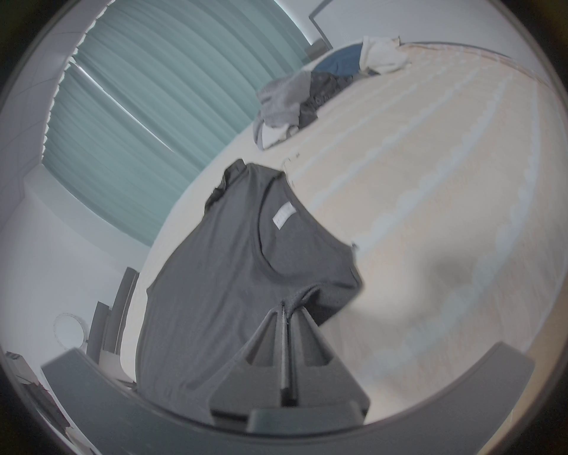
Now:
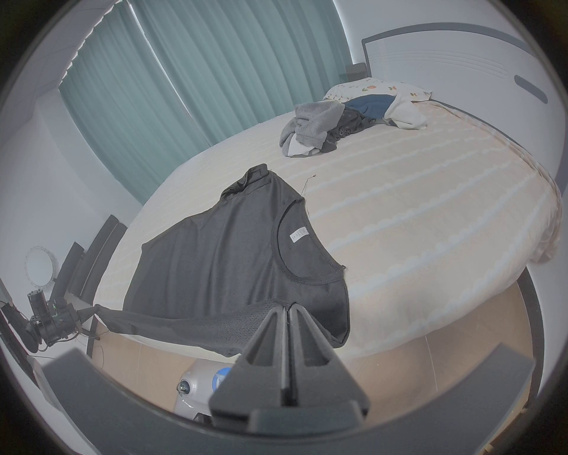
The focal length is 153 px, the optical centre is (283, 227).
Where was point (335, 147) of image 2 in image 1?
[315, 117]
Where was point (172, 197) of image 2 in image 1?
[169, 234]
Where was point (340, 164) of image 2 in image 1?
[328, 130]
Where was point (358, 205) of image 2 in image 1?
[371, 168]
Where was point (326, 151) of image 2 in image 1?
[306, 125]
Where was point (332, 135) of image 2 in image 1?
[308, 105]
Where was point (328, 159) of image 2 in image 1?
[311, 132]
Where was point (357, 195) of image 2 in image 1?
[365, 155]
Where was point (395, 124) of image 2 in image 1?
[376, 72]
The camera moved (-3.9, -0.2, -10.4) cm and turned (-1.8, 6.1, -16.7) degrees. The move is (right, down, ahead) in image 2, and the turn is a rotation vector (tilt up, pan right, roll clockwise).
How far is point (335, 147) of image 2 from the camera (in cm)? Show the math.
Match in image 1: (315, 117)
Lens distortion: too large to triangulate
Estimated depth ≈ 41.4 cm
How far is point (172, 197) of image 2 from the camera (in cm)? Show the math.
Match in image 1: (169, 234)
Lens distortion: too large to triangulate
Estimated depth ≈ 70.8 cm
